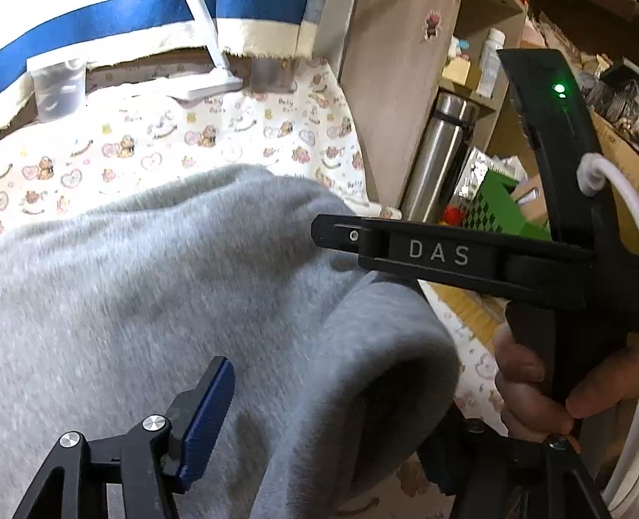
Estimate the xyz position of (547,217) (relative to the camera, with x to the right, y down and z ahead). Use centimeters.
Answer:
(27.2, -5.6, 29.5)

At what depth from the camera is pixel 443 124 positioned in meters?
0.39

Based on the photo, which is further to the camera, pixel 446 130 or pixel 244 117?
pixel 244 117

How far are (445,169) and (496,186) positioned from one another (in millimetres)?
84

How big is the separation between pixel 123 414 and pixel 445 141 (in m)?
0.47

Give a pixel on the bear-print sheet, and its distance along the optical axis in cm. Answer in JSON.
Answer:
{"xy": [162, 138], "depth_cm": 40.3}

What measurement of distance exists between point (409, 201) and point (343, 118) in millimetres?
191

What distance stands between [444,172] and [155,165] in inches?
17.38

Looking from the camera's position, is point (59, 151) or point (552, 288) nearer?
point (552, 288)

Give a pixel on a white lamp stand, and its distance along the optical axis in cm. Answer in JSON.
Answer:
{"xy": [212, 72], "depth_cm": 43.5}

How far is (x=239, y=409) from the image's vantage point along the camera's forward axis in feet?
0.37

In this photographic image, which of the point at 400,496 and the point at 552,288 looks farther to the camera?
the point at 400,496

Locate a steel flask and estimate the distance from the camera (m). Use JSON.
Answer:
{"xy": [439, 153], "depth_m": 0.415}

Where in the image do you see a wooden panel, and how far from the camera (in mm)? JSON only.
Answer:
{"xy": [393, 72], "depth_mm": 415}

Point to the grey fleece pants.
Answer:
[152,298]

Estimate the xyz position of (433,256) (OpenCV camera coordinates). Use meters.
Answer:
(0.036, -0.001, 0.093)

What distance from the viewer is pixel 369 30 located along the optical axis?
41.8 centimetres

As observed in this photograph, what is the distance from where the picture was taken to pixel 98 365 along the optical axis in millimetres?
104

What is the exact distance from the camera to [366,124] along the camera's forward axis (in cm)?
49.2

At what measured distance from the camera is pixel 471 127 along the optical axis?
0.38 meters

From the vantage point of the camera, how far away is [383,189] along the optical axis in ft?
1.65

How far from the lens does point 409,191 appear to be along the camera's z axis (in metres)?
0.47
